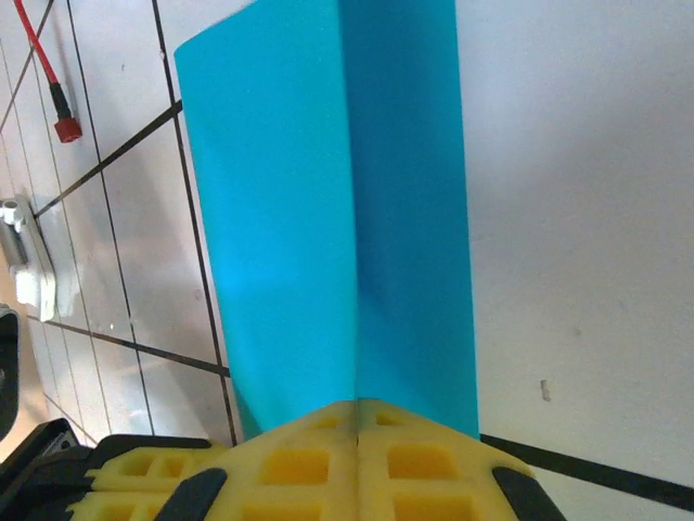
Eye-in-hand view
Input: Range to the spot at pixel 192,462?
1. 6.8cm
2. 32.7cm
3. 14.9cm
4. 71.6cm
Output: 3.
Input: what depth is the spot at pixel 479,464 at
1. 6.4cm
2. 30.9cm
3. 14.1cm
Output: 1.
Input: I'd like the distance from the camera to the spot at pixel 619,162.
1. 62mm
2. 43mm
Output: 1.
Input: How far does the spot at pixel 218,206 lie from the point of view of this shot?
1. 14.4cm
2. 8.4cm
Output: 1.
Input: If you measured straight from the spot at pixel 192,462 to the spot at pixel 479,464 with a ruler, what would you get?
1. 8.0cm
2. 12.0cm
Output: 2.
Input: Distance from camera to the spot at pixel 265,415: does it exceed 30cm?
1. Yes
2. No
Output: 2.
